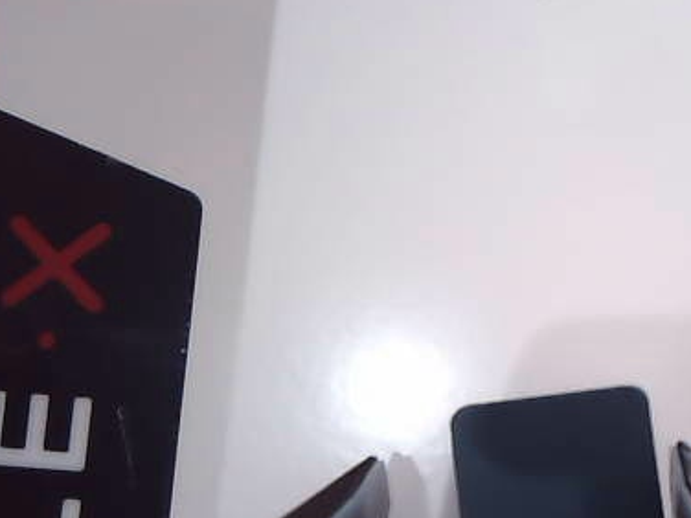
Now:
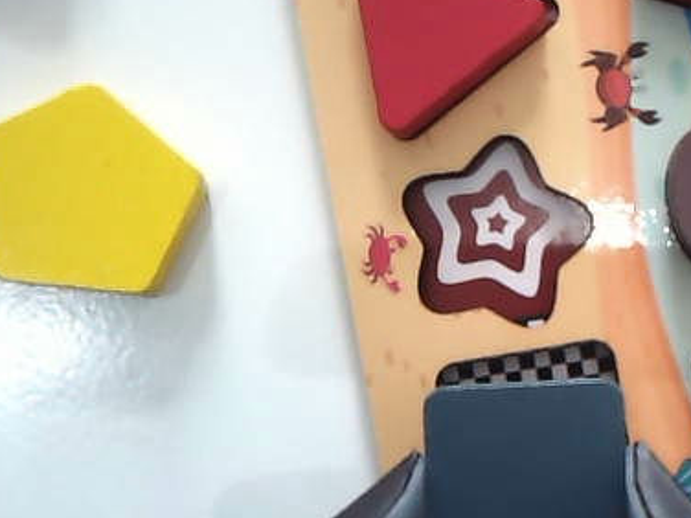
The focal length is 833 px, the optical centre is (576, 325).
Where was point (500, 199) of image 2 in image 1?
out of view
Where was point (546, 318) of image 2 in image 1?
out of view
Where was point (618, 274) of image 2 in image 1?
out of view
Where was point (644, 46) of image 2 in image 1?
out of view
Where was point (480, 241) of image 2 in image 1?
out of view
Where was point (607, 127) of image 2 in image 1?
out of view
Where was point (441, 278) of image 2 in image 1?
out of view
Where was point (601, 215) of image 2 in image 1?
out of view
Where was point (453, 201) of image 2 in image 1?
out of view
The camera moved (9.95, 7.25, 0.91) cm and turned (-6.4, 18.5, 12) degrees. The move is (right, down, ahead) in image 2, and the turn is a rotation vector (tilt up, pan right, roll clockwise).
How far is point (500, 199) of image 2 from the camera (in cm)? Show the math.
Same point in image 1: out of view, so can't triangulate
Depth by eye ≈ 15.2 cm
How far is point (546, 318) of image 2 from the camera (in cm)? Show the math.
Same point in image 1: out of view, so can't triangulate
Depth by eye ≈ 15.3 cm
